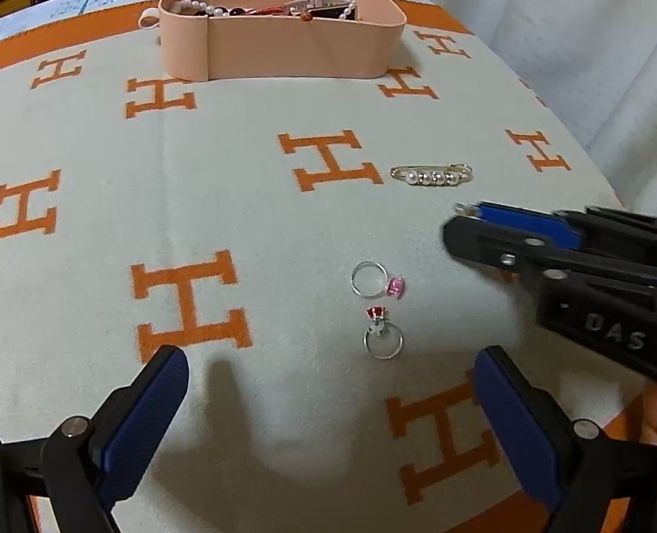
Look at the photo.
camera to point (564, 193) longer than camera to point (186, 225)? Answer in JSON.
Answer: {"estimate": true}
Which is the more faraway one, point (584, 248) or point (32, 297)? Answer in JSON.
Answer: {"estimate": "point (584, 248)"}
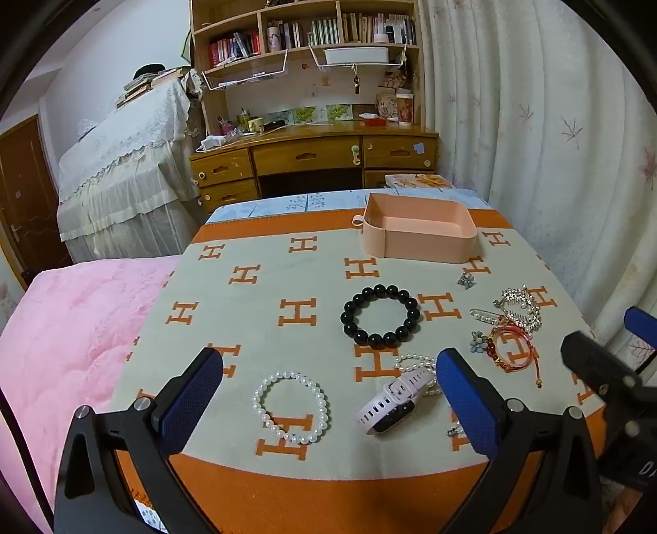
camera to point (173, 180) longer than camera to point (272, 245)? Answer in JSON.
Answer: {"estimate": true}
Which is the more faraway one, point (281, 162) or point (370, 220)? Answer in JSON.
Answer: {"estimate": "point (281, 162)"}
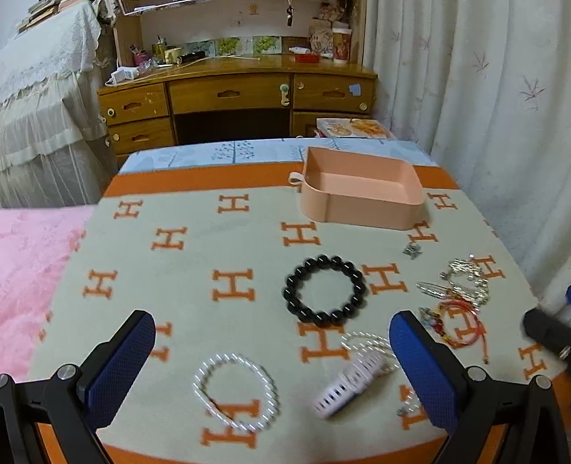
camera to point (427, 274) longer than camera to point (284, 28)? Answer in JSON.
Answer: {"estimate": false}
Which is the more faraway one, point (139, 204) or point (114, 168)? Answer in JSON.
Answer: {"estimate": "point (114, 168)"}
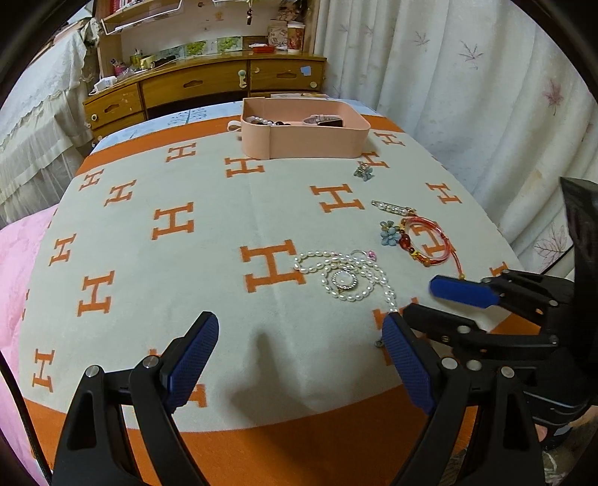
camera to point (366, 79) longer than camera to point (427, 212)? Answer in JSON.
Answer: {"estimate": true}
Which is the more faraway one, point (363, 181) or point (394, 252)? Answer in JSON.
Answer: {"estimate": "point (363, 181)"}
